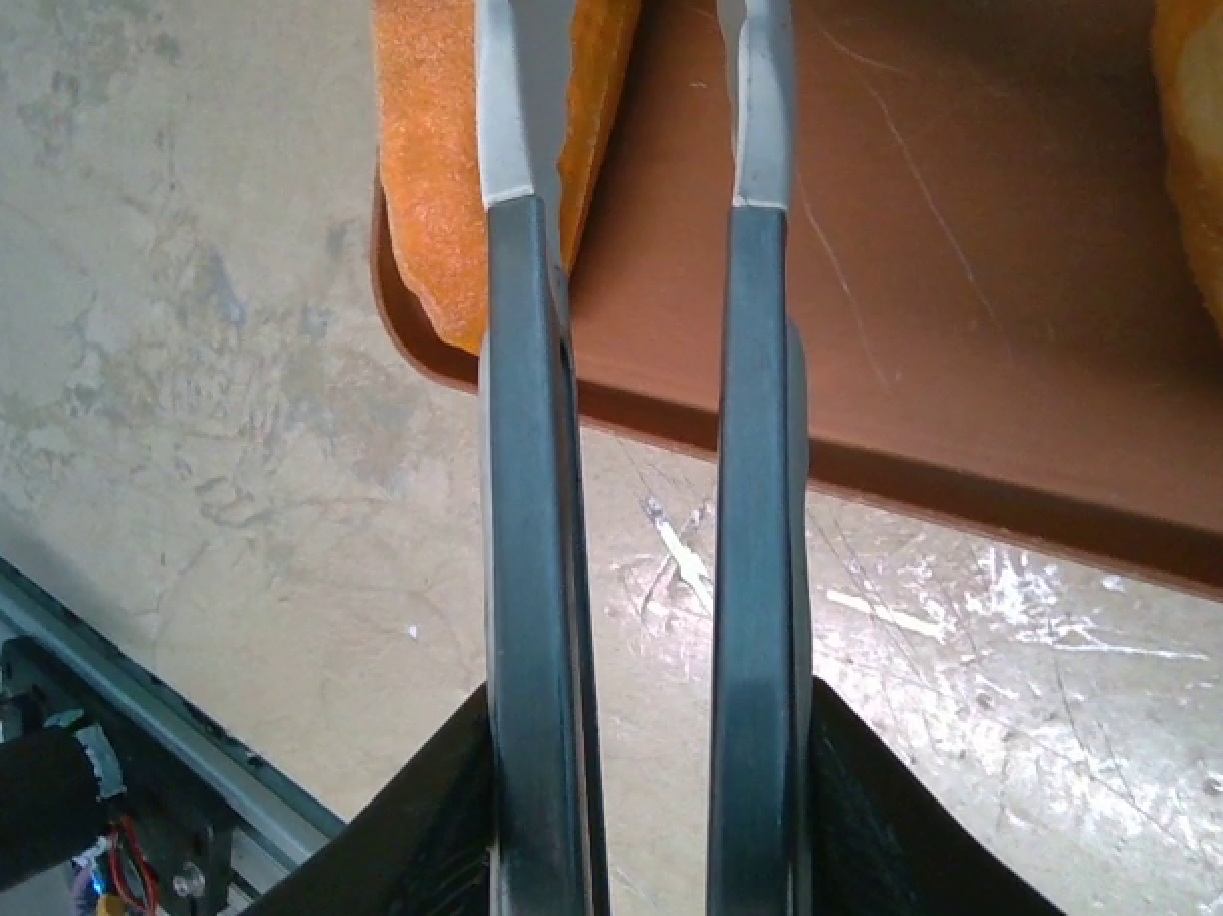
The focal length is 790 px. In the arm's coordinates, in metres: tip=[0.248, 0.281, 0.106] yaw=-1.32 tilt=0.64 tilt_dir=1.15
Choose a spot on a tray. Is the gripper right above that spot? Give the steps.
Tray: pixel (962, 274)
Spot straight below the gripper: (653, 717)
Gap right in the picture ≈ 0.019 m
Gap up in the picture ≈ 0.060 m
Picture right, in the arm's axes = (cos(yaw), sin(yaw)) = (cos(-1.32), sin(-1.32)) = (0.248, -0.969)
Picture up, in the arm's axes = (-sin(yaw), cos(yaw)) = (0.969, 0.248)
Move = gap right × picture right + gap up × picture up = 0.019 × (0.248, -0.969) + 0.060 × (0.969, 0.248) = (0.063, -0.004) m
Goal = tip + move = (0.248, 0.281) + (0.063, -0.004) = (0.311, 0.277) m
Distance to move = √(0.063² + (-0.004)²) = 0.063 m
Lined up (within 0.02 m)? 0.063 ≥ 0.02, so no
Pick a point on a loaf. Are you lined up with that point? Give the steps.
Loaf: pixel (430, 153)
Spot straight below the gripper: (653, 717)
Gap right in the picture ≈ -0.080 m
Gap up in the picture ≈ 0.088 m
Picture right, in the arm's axes = (cos(yaw), sin(yaw)) = (cos(-1.32), sin(-1.32)) = (0.248, -0.969)
Picture up, in the arm's axes = (-sin(yaw), cos(yaw)) = (0.969, 0.248)
Move = gap right × picture right + gap up × picture up = -0.080 × (0.248, -0.969) + 0.088 × (0.969, 0.248) = (0.065, 0.099) m
Goal = tip + move = (0.248, 0.281) + (0.065, 0.099) = (0.313, 0.380) m
Distance to move = √(0.065² + 0.099²) = 0.118 m
Lined up (within 0.02 m)? 0.118 ≥ 0.02, so no
